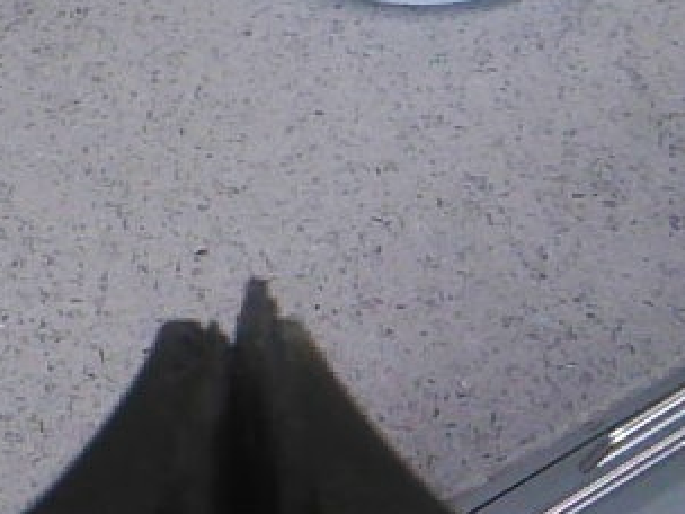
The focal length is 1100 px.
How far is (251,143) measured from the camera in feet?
1.15

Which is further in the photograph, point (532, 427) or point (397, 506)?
point (532, 427)

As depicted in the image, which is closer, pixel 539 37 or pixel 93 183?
pixel 93 183

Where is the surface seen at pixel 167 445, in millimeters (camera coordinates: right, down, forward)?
(-14, 15, 92)

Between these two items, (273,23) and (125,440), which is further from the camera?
(273,23)

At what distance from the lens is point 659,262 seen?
0.34m

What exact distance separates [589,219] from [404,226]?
55 millimetres

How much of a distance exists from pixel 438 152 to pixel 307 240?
51 mm

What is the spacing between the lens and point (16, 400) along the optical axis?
316 millimetres

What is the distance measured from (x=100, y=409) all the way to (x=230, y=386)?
0.21 m

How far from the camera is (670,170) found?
1.151 feet

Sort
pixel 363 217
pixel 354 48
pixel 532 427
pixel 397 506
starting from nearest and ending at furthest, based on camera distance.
1. pixel 397 506
2. pixel 532 427
3. pixel 363 217
4. pixel 354 48

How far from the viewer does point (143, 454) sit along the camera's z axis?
0.297 feet

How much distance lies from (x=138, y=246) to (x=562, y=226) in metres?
0.13

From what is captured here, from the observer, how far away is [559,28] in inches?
14.58

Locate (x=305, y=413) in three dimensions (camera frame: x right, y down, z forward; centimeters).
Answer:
(-0.3, 1.4, 9.8)

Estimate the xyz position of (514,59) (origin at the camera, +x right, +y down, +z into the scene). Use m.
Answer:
(0.056, -0.065, 0.365)

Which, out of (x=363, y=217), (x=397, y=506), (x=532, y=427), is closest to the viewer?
(x=397, y=506)

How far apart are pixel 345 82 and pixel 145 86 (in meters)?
0.07

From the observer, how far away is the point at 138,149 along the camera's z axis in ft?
1.15

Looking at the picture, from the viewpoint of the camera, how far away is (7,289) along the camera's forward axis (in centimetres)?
32.9

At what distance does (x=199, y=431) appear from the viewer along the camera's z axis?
97mm

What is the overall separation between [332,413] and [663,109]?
28.6 cm
